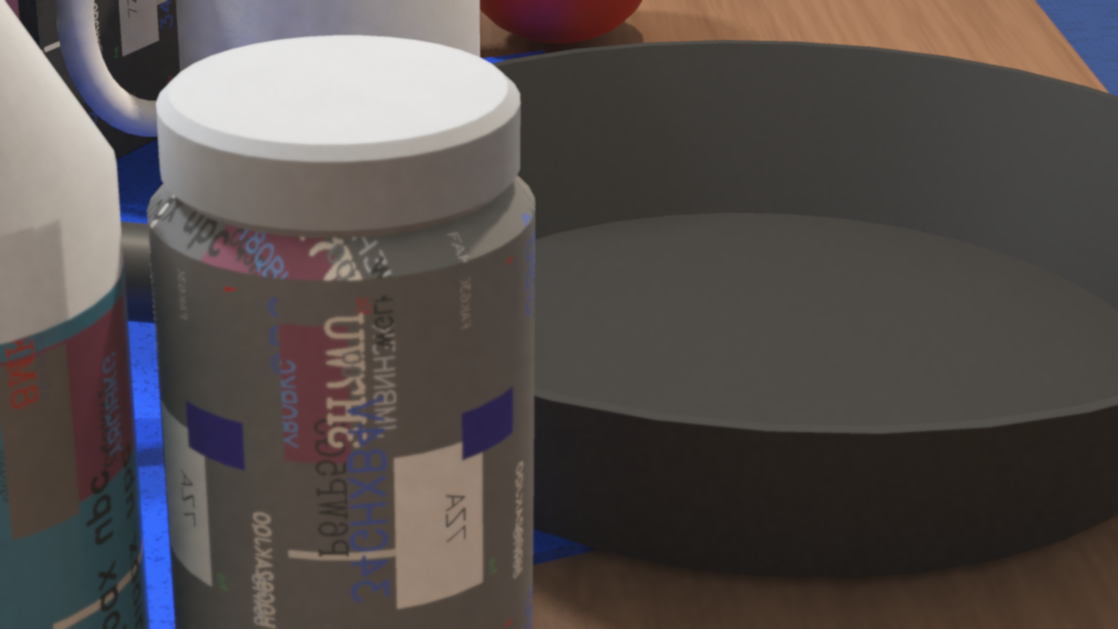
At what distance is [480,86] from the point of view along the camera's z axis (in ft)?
1.215

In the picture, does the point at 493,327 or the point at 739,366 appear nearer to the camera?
the point at 493,327

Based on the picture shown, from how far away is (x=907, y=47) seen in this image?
31.57 inches

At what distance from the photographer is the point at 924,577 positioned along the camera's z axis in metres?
0.477

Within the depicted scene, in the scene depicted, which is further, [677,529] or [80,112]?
[677,529]

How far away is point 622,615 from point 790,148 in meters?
0.215

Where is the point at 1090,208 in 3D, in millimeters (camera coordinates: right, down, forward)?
(137, -27, 603)

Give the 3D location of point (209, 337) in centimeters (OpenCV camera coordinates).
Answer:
(-5.4, 0.4, 36.0)

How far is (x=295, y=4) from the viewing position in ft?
2.028

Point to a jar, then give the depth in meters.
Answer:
[345, 338], 0.354 meters

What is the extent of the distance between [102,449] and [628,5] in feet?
1.450

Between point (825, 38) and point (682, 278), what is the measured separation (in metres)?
0.235

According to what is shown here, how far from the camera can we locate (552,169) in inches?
24.78

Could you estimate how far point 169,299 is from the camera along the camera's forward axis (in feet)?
1.200

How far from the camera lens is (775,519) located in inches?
17.92

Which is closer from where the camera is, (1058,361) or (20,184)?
(20,184)

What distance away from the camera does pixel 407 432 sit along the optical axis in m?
0.363

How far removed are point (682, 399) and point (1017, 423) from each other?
115 millimetres
